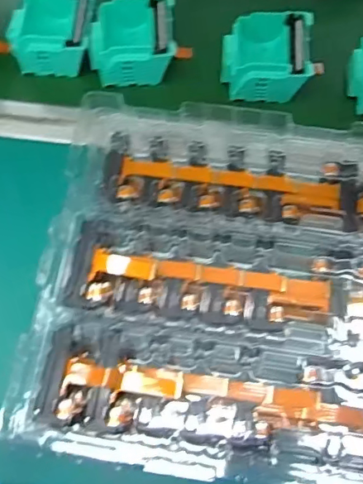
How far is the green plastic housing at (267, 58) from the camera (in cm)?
48.3
